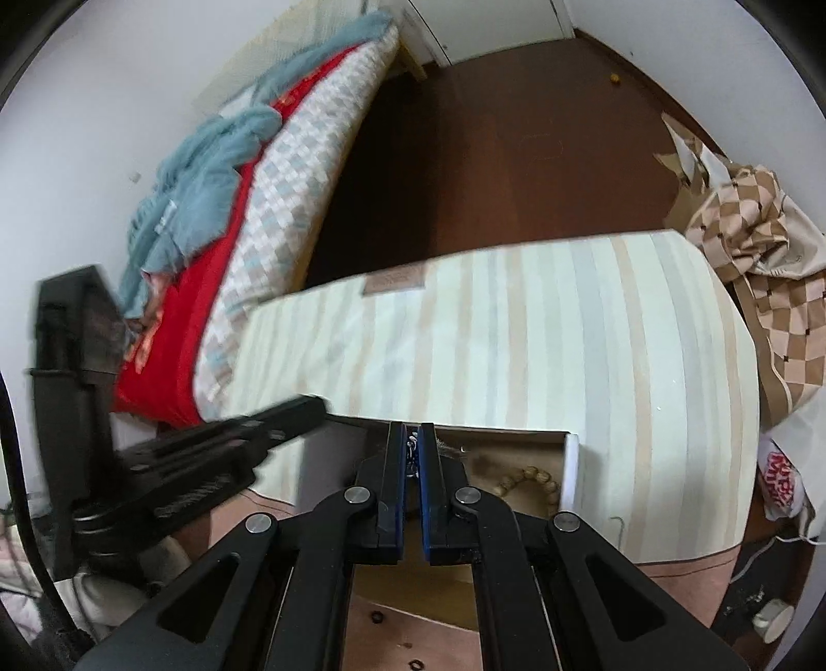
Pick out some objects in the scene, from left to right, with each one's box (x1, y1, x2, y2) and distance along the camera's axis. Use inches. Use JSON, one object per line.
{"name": "red blanket", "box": [113, 47, 356, 427], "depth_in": 19.2}
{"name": "checkered mattress", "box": [193, 26, 399, 420], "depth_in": 21.7}
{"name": "open cardboard box", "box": [334, 417, 581, 630], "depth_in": 6.6}
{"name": "beaded bracelet", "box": [493, 466, 560, 518], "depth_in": 7.3}

